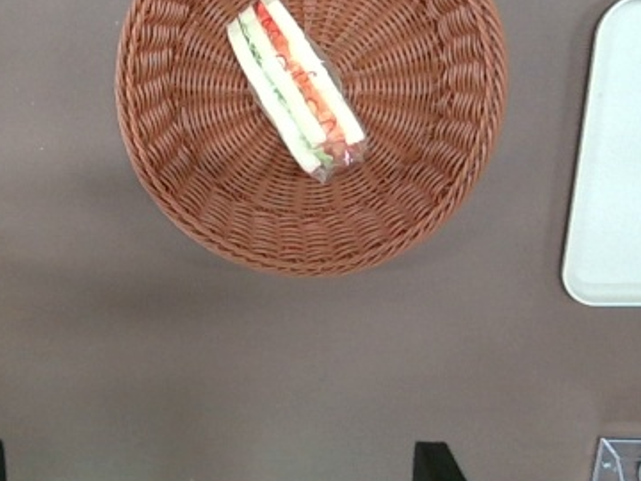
What is the depth value of the sandwich near (298, 84) (m)? Answer in JSON.
=> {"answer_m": 0.475}
Which has more distance from the camera: the spot at pixel (488, 317) or the spot at pixel (253, 11)? Answer in JSON.
=> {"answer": "spot at pixel (488, 317)"}
please estimate depth for the round reddish-brown basket near (191, 132)
(Unit: m) Answer in JSON.
=> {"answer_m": 0.564}
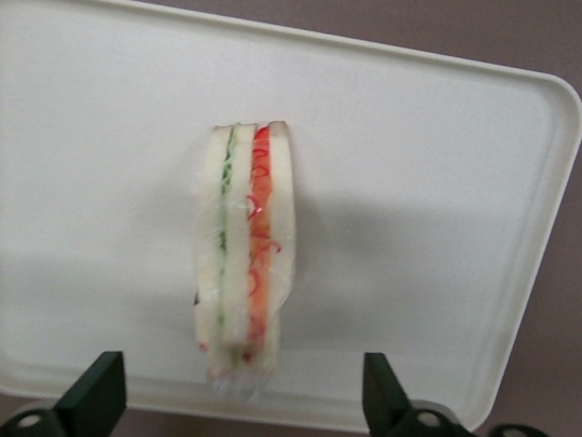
What is the depth value of the spot at pixel (2, 191) (m)? Answer in JSON.
=> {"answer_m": 0.263}
Which has more distance from the camera: the pale white triangular bread sandwich near (245, 254) or the cream rectangular tray near (447, 177)? Answer in JSON.
=> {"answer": "cream rectangular tray"}
please estimate depth for the spot at pixel (307, 194)
(Unit: m) Answer in JSON.
=> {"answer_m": 0.276}
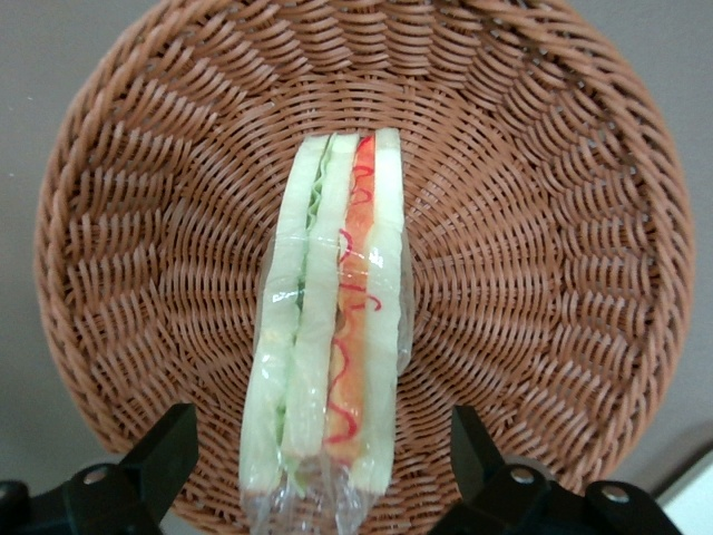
What is the depth value of the spot at pixel (683, 453) (m)? Answer in JSON.
=> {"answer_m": 0.262}
Which has more distance from the camera: the basket near (534, 222) or the sandwich near (329, 333)? Answer in JSON.
=> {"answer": "basket"}
please estimate depth for the spot at pixel (318, 167)
(Unit: m) Answer in JSON.
=> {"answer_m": 0.184}
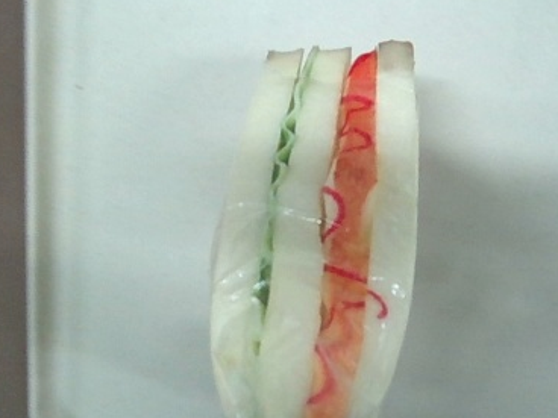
What is the depth value of the spot at pixel (373, 293) (m)? Answer in JSON.
=> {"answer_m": 0.135}
Which has more distance from the camera: the sandwich near (320, 276) or the spot at pixel (464, 56)? Answer in JSON.
=> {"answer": "spot at pixel (464, 56)"}
please estimate depth for the spot at pixel (542, 297)
(Unit: m) Answer in JSON.
=> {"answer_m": 0.241}
